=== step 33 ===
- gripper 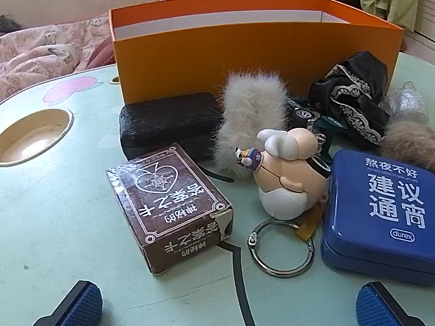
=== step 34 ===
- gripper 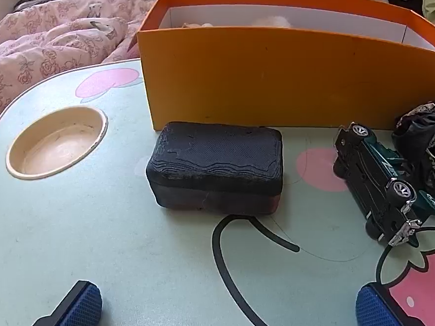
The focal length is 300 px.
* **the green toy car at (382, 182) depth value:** 12.3 centimeters.
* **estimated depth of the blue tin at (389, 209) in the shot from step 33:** 11.9 centimeters.
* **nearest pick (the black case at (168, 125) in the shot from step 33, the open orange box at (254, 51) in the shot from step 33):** The black case.
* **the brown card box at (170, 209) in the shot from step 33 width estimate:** 3.9 centimeters.
